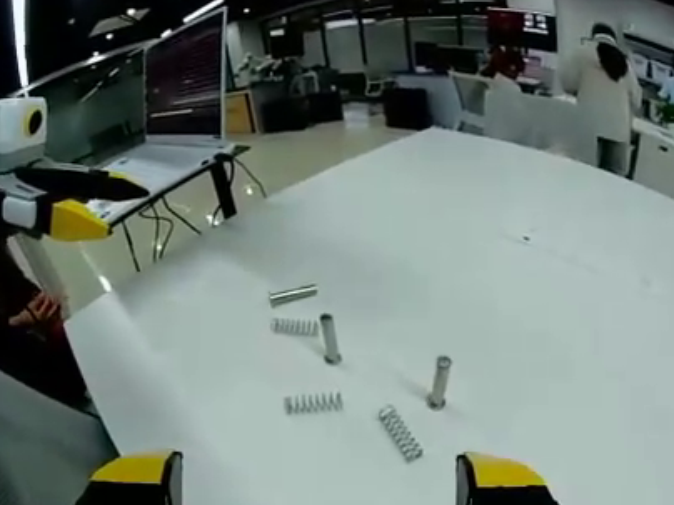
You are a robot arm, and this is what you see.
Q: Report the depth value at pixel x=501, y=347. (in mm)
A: 330 mm
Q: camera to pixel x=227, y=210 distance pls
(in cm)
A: 79.6 cm
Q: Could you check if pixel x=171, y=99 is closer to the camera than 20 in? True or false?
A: False
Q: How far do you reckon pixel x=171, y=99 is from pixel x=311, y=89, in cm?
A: 488.2 cm
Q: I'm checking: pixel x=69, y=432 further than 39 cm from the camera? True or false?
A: False
